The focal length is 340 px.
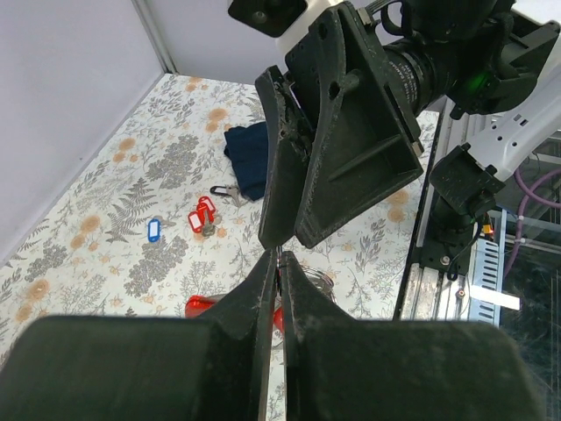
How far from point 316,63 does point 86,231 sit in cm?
63.7

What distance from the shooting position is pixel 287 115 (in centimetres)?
22.0

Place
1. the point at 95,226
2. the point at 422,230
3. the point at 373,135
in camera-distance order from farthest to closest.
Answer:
1. the point at 95,226
2. the point at 422,230
3. the point at 373,135

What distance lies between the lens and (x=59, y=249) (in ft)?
2.14

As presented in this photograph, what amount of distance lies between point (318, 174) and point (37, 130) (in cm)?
72.7

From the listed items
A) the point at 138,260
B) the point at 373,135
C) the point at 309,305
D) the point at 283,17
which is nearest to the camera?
the point at 309,305

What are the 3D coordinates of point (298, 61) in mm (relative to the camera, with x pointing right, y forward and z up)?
(10, 215, 97)

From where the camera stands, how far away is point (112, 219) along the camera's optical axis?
67.2cm

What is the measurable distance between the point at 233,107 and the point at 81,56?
0.34 m

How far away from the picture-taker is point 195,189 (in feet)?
2.25

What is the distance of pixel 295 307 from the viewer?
0.281 ft

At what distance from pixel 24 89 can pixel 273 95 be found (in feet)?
2.13

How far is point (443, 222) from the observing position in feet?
1.79

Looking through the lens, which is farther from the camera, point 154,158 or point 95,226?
point 154,158

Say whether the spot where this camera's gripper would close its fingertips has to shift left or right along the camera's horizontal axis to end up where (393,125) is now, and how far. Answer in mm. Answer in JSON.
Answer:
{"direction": "right", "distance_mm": 63}

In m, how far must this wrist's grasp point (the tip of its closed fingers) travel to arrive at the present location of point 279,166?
0.08

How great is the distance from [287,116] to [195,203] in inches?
18.88

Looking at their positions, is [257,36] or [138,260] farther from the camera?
[257,36]

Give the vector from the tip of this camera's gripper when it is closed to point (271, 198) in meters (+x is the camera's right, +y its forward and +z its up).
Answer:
(-0.003, 0.054, 0.028)

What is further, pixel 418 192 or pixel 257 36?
pixel 257 36

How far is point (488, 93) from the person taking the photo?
0.833 feet

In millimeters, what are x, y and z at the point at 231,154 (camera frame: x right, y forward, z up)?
(-102, 689, 121)

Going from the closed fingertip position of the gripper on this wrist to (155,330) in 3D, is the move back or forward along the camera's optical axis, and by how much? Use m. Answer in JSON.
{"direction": "back", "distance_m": 0.115}

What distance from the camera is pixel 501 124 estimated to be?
0.43m

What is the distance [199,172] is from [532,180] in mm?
630

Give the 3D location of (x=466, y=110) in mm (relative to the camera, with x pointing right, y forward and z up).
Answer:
(148, 271, 84)

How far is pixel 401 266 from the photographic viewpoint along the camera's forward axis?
0.54m
